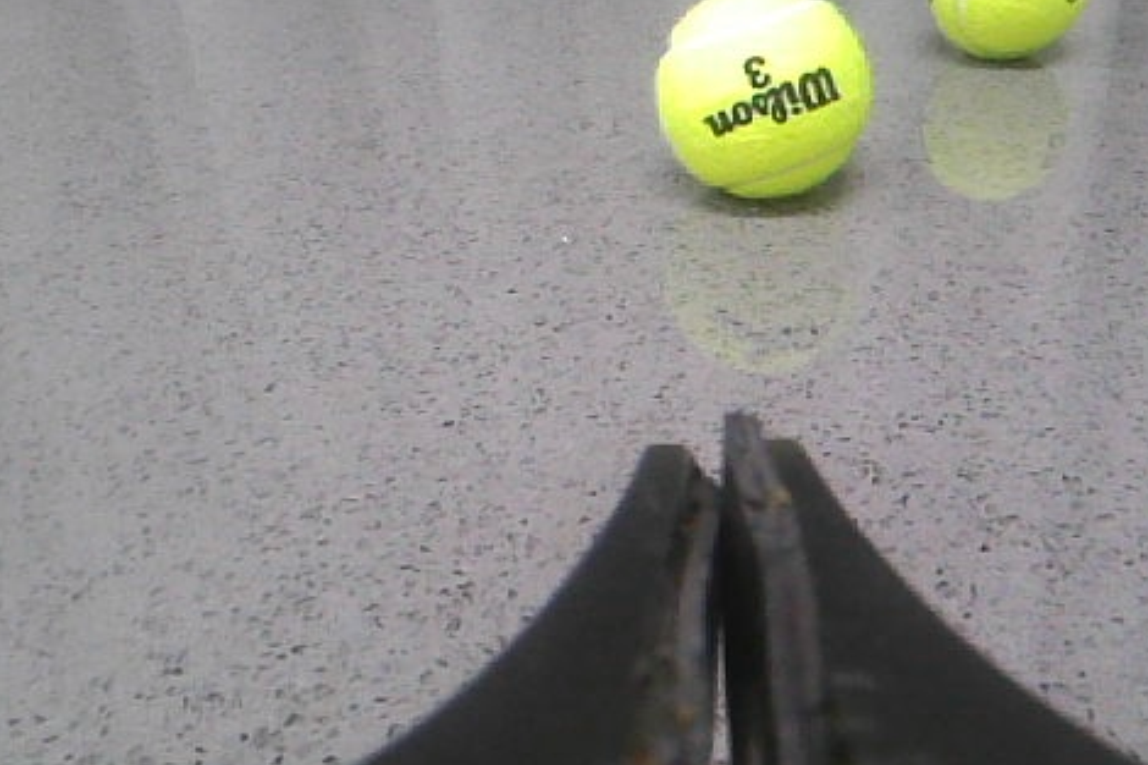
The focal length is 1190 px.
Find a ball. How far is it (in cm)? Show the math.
Pixel: (765, 69)
Edge pixels: (658, 89), (870, 89)
Apparent size = 870 - 658 = 212 px
Physical size ≈ 6.5 cm
Distance = focal length · physical size / apparent size = 1190 · 6.5 / 212 = 36.5 cm
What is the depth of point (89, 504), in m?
0.247
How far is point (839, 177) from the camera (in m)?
0.397
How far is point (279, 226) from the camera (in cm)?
37.0
